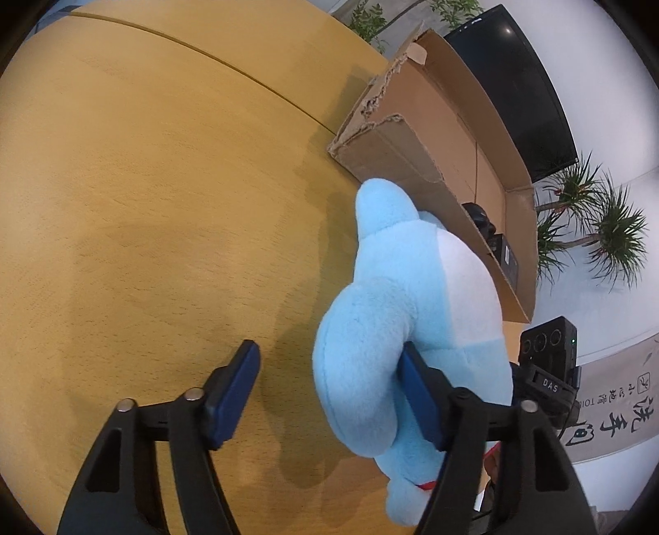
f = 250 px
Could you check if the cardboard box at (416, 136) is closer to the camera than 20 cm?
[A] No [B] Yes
B
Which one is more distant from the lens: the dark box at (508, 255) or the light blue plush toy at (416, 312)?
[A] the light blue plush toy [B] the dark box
B
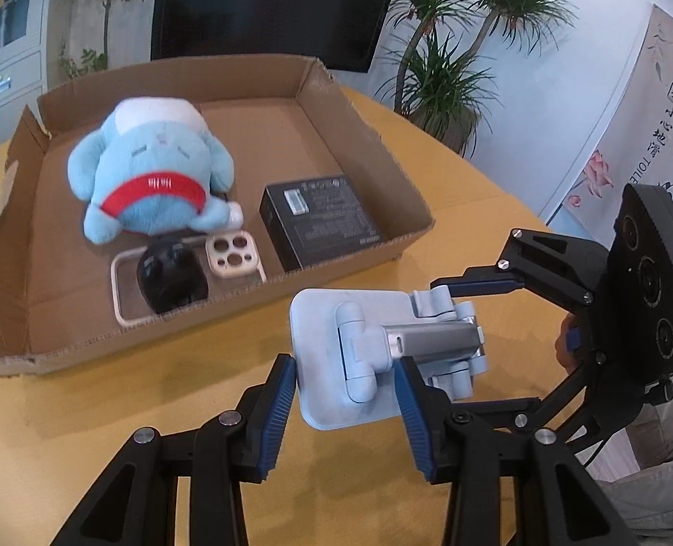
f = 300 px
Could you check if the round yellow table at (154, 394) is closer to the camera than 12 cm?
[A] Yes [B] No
B
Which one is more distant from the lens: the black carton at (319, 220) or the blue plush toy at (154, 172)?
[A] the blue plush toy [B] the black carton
B
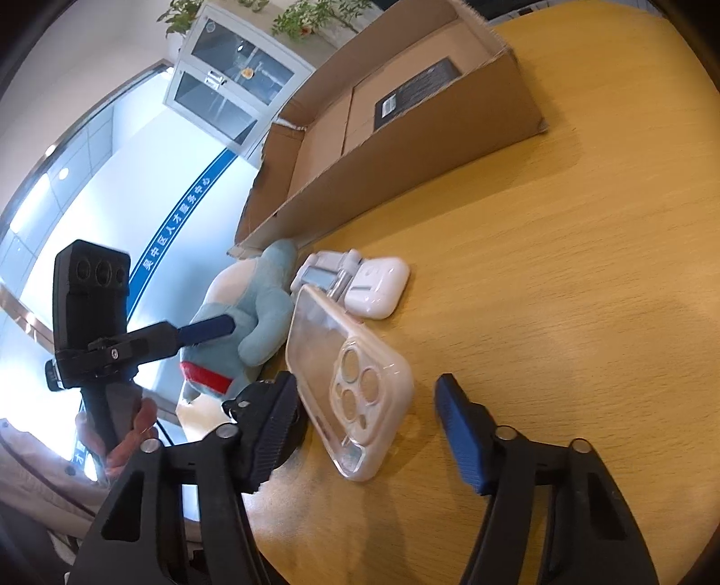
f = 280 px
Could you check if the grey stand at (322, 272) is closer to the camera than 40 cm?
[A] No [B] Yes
B
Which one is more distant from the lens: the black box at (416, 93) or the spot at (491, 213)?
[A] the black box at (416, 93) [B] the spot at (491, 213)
A
